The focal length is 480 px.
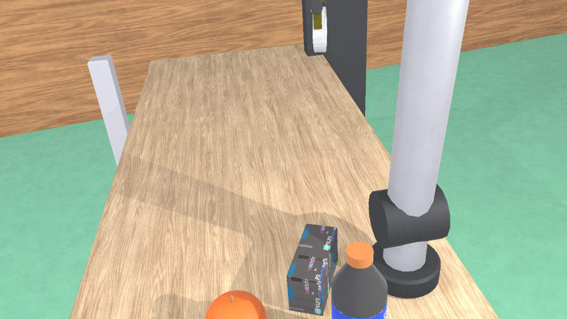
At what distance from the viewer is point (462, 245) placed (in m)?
1.719

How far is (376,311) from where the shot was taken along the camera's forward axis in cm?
53.4

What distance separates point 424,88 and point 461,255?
1.313 metres

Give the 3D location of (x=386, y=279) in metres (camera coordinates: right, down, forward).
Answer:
(0.148, 0.172, 0.682)

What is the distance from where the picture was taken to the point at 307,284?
648 millimetres

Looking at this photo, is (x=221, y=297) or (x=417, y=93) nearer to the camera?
(x=417, y=93)

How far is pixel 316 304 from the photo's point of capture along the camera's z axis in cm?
66.3

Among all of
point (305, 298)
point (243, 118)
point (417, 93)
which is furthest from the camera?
point (243, 118)

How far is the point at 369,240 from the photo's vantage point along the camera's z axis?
0.802m

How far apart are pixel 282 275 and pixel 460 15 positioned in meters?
0.459

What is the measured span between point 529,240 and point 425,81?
1.456 m

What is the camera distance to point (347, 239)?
80.9 centimetres

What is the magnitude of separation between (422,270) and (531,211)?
1400mm

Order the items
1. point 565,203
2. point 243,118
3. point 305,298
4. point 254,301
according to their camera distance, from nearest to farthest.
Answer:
point 254,301
point 305,298
point 243,118
point 565,203

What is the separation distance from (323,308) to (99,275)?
37.2 centimetres

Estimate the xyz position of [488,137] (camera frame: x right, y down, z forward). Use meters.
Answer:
(1.021, -0.112, 2.376)

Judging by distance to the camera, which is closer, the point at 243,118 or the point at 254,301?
the point at 254,301

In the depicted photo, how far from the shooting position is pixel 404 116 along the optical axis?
0.558 meters

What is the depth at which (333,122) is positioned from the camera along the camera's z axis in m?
1.190

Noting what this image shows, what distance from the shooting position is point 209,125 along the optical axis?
4.010 ft

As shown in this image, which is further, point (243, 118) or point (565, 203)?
point (565, 203)

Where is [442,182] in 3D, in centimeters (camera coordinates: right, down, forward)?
(68.7, 10.0, 206.5)

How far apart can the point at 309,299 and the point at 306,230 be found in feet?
0.364
